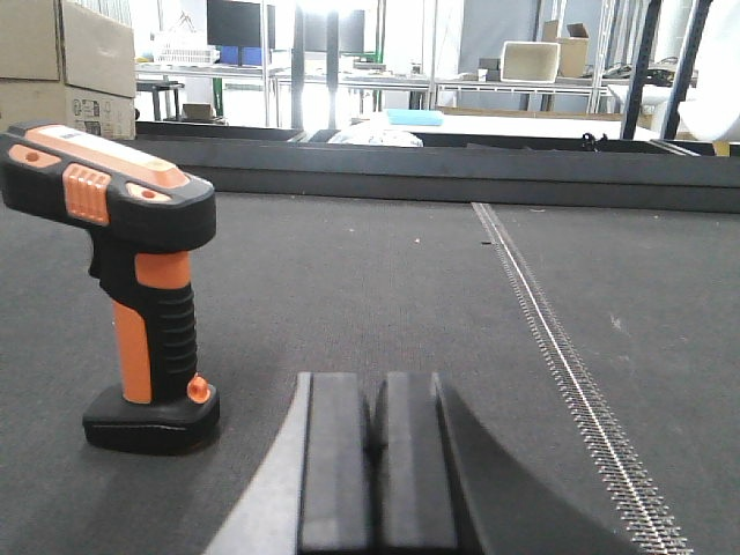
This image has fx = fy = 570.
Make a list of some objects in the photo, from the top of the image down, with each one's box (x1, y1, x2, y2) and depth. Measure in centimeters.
- cardboard box: [0, 0, 135, 139], 92.6 cm
- orange black handheld scanner: [0, 124, 219, 452], 28.7 cm

